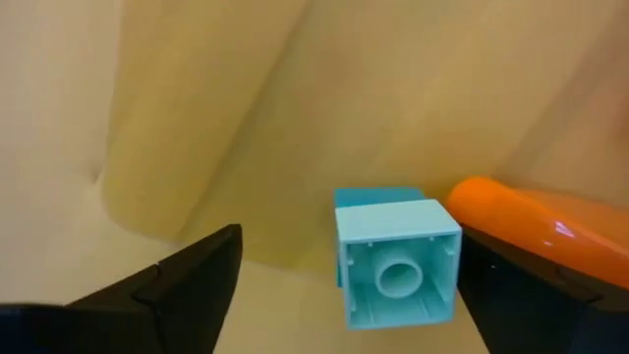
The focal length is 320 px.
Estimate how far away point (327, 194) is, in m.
0.134
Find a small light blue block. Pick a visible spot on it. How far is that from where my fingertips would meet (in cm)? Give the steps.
Where the fingertips would meet: at (346, 235), depth ≈ 11.0 cm
Small light blue block: at (394, 255), depth ≈ 9.1 cm
Ahead = object depth − fingertip depth = 9.1 − 11.0 = -1.9 cm
Right of the fingertips ≈ 1.2 cm
Down from the fingertips ≈ 0.2 cm
Total distance = √(ahead² + right² + down²) = √((-1.9)² + 1.2² + 0.2²) = 2.3 cm
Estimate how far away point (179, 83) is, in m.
0.121
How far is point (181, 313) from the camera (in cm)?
6.8
